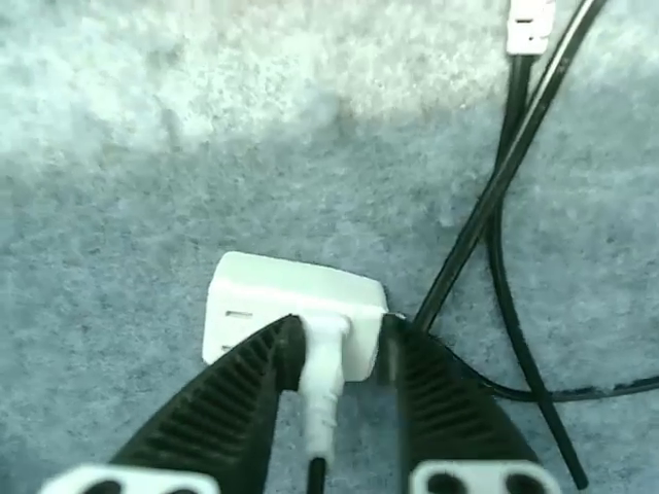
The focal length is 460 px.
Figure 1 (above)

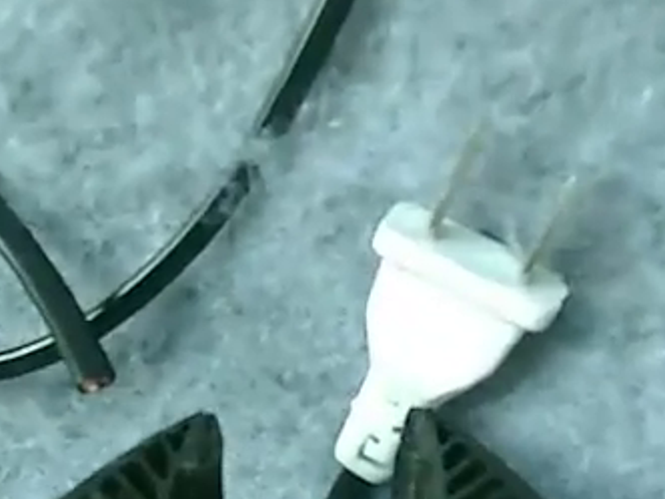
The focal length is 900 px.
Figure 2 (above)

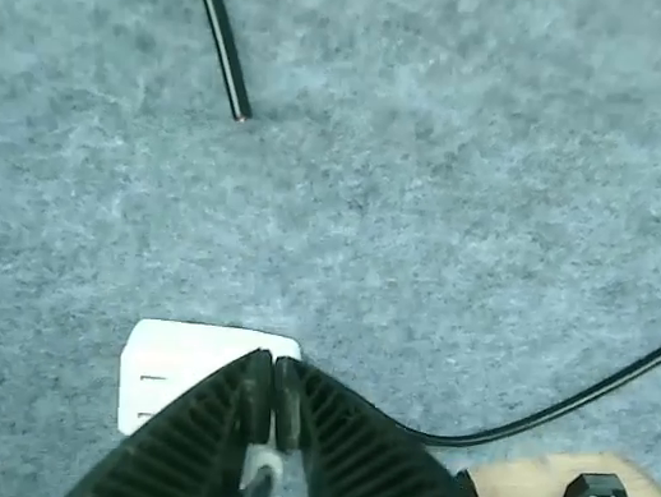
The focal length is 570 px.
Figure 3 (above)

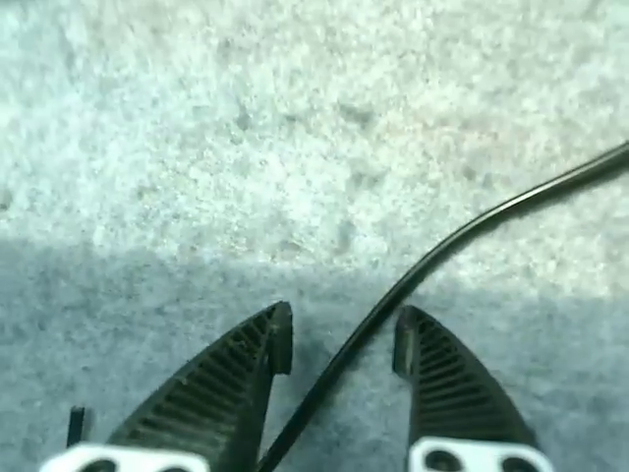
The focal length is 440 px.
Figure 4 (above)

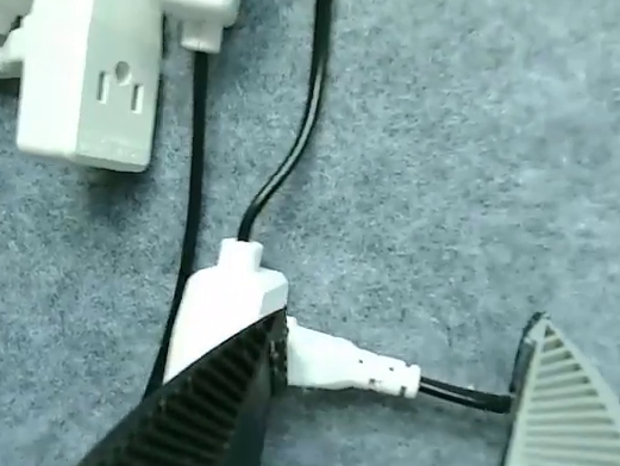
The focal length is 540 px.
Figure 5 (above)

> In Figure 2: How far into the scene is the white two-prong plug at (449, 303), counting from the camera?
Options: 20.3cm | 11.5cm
11.5cm
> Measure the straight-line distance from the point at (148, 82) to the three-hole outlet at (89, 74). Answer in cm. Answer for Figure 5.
1.9cm.
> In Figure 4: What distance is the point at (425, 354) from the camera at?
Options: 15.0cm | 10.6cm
10.6cm
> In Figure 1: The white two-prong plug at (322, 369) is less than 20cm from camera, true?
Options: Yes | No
Yes
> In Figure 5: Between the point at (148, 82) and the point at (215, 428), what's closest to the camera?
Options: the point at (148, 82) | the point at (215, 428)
the point at (215, 428)
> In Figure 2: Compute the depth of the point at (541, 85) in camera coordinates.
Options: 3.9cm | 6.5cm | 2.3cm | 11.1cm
11.1cm
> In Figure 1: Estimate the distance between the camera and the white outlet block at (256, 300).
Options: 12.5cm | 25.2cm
12.5cm
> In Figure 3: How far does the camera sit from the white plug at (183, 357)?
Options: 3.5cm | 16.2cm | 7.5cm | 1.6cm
16.2cm
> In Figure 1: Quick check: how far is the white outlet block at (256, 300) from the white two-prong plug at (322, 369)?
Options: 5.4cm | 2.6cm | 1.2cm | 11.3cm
2.6cm
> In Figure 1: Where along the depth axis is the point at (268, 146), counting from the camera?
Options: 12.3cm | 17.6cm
12.3cm
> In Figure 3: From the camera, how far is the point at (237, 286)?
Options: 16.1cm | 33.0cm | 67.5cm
16.1cm
